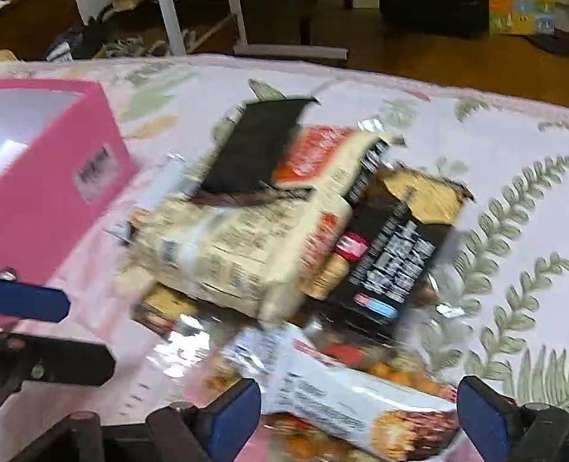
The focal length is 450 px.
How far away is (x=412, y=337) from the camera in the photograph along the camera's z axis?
0.266 m

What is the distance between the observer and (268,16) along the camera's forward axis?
1.542 m

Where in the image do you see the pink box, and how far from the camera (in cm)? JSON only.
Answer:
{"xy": [59, 204], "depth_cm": 35.9}

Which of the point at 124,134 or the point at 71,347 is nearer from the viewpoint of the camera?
the point at 71,347

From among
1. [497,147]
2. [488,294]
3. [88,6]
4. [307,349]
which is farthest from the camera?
[88,6]

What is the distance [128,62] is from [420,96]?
0.442m

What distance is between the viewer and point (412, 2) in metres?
1.380

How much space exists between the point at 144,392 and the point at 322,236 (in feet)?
0.510

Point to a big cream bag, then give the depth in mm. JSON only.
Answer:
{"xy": [236, 242], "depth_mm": 256}

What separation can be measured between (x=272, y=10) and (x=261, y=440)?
161.5cm

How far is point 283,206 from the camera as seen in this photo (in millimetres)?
269

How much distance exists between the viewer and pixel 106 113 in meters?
0.380

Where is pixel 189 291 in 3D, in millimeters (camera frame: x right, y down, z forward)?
(-59, 36, 274)

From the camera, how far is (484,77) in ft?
4.079

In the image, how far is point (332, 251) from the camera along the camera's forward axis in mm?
264

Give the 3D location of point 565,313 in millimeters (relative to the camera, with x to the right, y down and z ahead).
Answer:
(183, 51, 252)

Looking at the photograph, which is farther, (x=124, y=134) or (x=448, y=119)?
(x=124, y=134)

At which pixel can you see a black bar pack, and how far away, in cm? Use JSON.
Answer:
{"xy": [393, 260], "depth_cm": 25.2}

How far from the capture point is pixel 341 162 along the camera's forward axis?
28.7cm

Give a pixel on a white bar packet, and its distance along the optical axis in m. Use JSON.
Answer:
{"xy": [363, 404], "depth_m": 0.187}

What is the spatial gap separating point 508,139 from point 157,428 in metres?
0.391
